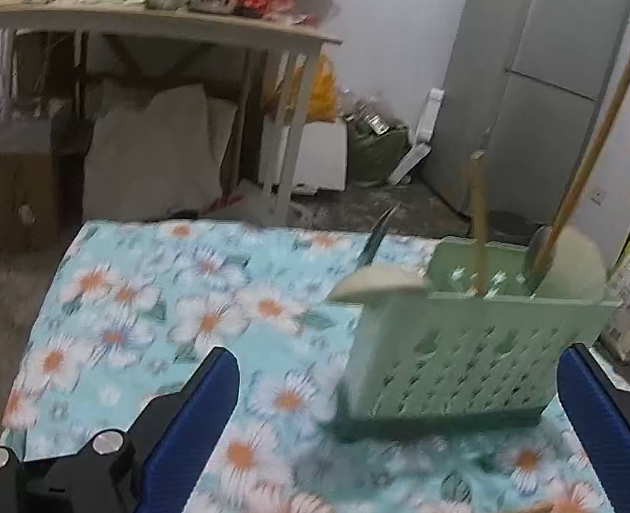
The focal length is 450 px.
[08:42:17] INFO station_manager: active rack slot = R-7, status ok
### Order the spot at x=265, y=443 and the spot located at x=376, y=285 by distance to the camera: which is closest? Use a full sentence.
Of the spot at x=265, y=443 and the spot located at x=376, y=285, the one in front from the camera's view is the spot located at x=376, y=285.

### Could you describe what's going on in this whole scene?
A perforated plastic holder with several long-handled items in it stands on a table covered with a floral cloth, with gripper jaws showing at the lower edges. Behind it is a cluttered room with another table, bags and boxes on the floor, and a tall grey cabinet or appliance.

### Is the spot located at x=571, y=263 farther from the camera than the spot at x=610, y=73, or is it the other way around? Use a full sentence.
Of the spot located at x=571, y=263 and the spot at x=610, y=73, the one farther from the camera is the spot at x=610, y=73.

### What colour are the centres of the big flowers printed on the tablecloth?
Orange

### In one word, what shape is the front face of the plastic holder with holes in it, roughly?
Rectangular

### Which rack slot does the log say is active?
R-7

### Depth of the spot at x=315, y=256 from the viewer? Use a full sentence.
In camera coordinates, the spot at x=315, y=256 has a depth of 49.1 centimetres.

